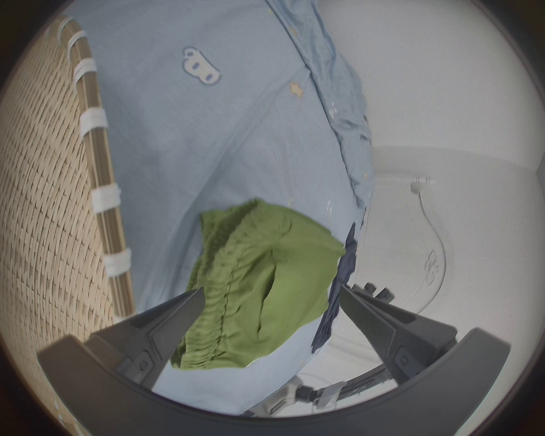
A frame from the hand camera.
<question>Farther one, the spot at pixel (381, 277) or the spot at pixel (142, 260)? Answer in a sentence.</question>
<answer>The spot at pixel (381, 277) is more distant.</answer>
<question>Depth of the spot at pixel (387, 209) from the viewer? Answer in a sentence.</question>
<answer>It's 95.7cm away.</answer>
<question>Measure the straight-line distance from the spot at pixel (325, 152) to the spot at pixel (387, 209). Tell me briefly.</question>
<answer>Somewhere around 97.6cm.</answer>
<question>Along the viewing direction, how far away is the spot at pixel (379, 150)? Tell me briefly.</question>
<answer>130.0cm from the camera.</answer>
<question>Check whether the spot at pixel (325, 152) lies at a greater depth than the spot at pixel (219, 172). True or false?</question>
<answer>True</answer>
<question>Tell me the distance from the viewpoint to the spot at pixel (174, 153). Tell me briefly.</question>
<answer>Roughly 10.3cm.</answer>
